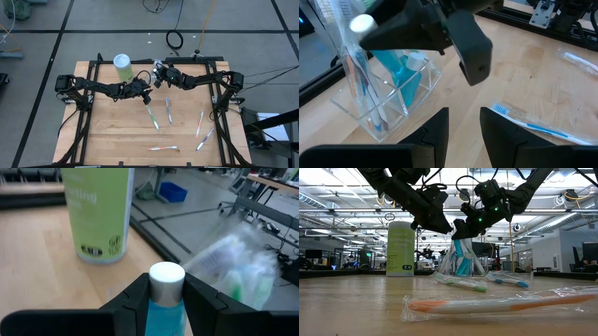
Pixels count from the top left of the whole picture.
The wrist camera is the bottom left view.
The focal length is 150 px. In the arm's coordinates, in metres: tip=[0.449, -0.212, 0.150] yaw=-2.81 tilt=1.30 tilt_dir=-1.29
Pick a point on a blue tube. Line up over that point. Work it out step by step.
Blue tube: pixel (164, 296)
Going straight down, the gripper lands at: (165, 278)
Gap right in the picture ≈ -0.003 m
Gap up in the picture ≈ -0.019 m
Picture right, in the arm's axes = (cos(yaw), sin(yaw)) = (cos(-2.81), sin(-2.81)) = (-0.946, -0.326)
Picture up, in the arm's axes = (-sin(yaw), cos(yaw)) = (0.326, -0.946)
Move = gap right × picture right + gap up × picture up = -0.003 × (-0.946, -0.326) + (-0.019) × (0.326, -0.946) = (-0.003, 0.019) m
Goal = tip + move = (0.449, -0.212) + (-0.003, 0.019) = (0.446, -0.193) m
Length of the move = √((-0.003)² + 0.019²) = 0.019 m
Lined up to begin with (within 0.02 m)? 0.019 < 0.02, so yes
